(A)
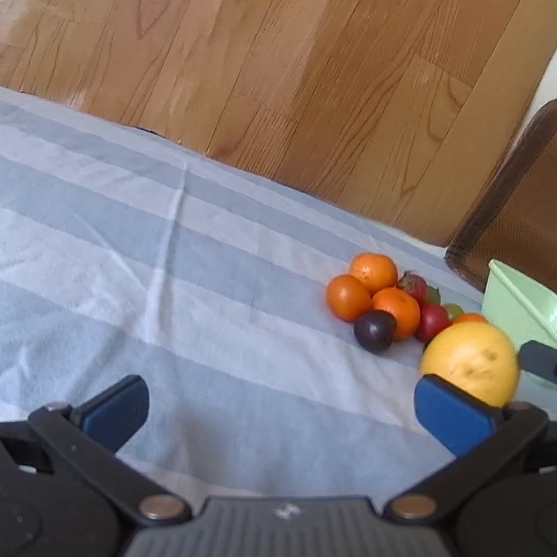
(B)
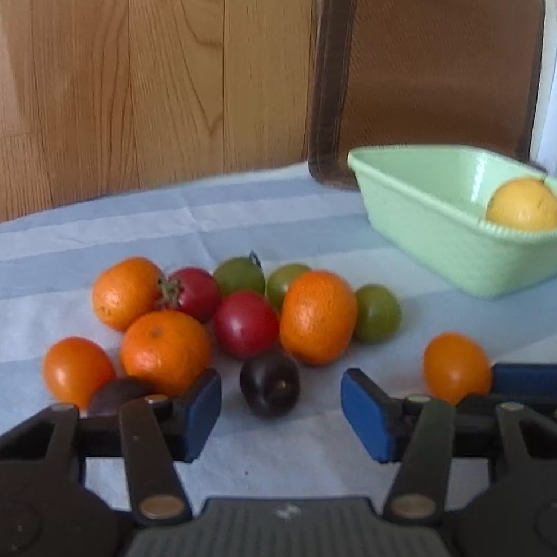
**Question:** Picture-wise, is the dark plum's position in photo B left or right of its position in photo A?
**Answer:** left

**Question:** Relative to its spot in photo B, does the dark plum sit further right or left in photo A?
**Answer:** right

